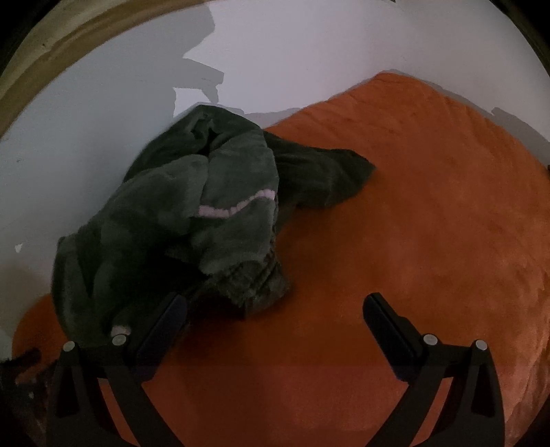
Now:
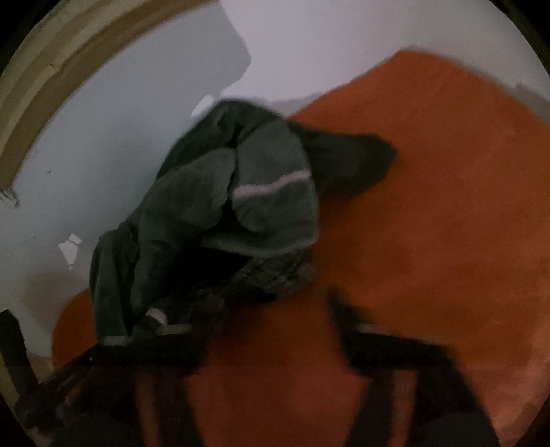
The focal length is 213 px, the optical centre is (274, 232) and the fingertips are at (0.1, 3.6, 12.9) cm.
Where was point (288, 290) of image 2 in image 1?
[259, 304]
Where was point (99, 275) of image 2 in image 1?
[63, 279]
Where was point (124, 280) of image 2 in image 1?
[88, 285]
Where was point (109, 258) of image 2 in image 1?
[74, 261]
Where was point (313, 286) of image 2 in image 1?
[284, 300]
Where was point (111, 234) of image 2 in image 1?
[74, 237]
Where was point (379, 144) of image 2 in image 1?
[354, 160]
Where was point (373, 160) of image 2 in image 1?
[348, 175]
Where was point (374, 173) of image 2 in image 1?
[348, 188]
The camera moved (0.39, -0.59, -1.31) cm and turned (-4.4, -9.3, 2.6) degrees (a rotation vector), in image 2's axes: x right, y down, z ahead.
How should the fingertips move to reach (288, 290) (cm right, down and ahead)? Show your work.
Match in image 1: (259, 304)
Lens distortion: small
With the camera's turn undone = (259, 304) rotated by (4.4, 9.3, -2.6) degrees = (296, 286)
Disparity in x = 296 - 288 = 8 px, too small to triangulate
Depth by eye: about 22.3 cm
Right of the camera = (x - centre x) * depth / focal length = (288 - 274) * 22.3 / 213 = 1.5 cm
Down from the camera = (y - centre y) * depth / focal length = (290 - 232) * 22.3 / 213 = 6.1 cm
From the fingertips = (right, down, depth) - fingertips = (1.5, 6.1, 22.3) - (0.1, 3.6, 12.9) = (1.4, 2.5, 9.4) cm
Between the fingers? no
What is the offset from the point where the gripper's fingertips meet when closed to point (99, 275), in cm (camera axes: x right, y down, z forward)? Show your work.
Match in image 1: (63, 279)
Lens distortion: too large to triangulate
Depth by eye: about 19.6 cm
Right of the camera: about -22.2 cm
Down from the camera: about 5.4 cm
From the fingertips = (right, down, depth) - fingertips = (-22.2, 5.4, 19.6) - (0.1, 3.6, 12.9) = (-22.3, 1.8, 6.7) cm
Between the fingers? no
